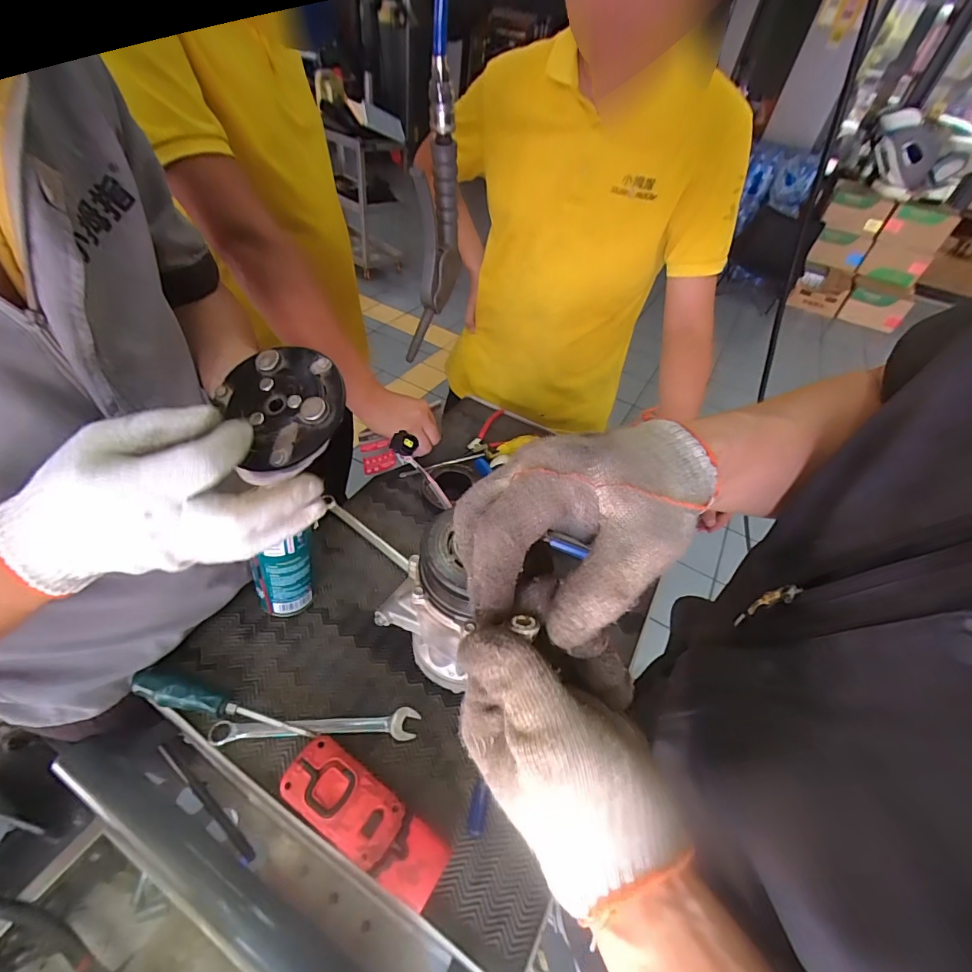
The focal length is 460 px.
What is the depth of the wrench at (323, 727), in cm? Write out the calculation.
Edges: (213, 725), (419, 720)
Real size across the view ≈ 21.4 cm
Size in pixels = √((419 − 213)² + (725 − 720)²) = 206 px
Depth = focal length × real size / size in pixels = 460 × 21.4 / 206 = 47.8 cm
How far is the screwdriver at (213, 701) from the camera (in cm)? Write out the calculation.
Edges: (134, 680), (316, 732)
Real size across the view ≈ 19.0 cm
Size in pixels = √((316 − 134)² + (732 − 680)²) = 189 px
Depth = focal length × real size / size in pixels = 460 × 19.0 / 189 = 46.2 cm
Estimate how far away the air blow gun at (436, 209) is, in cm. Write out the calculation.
Edges: (436, 56), (423, 342)
Real size across the view ≈ 28.7 cm
Size in pixels = √((436 − 423)² + (342 − 56)²) = 286 px
Depth = focal length × real size / size in pixels = 460 × 28.7 / 286 = 46.2 cm
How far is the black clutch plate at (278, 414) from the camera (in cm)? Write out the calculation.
Edges: (262, 350), (306, 470)
Real size across the view ≈ 9.2 cm
Size in pixels = √((306 − 262)² + (470 − 350)²) = 128 px
Depth = focal length × real size / size in pixels = 460 × 9.2 / 128 = 33.1 cm
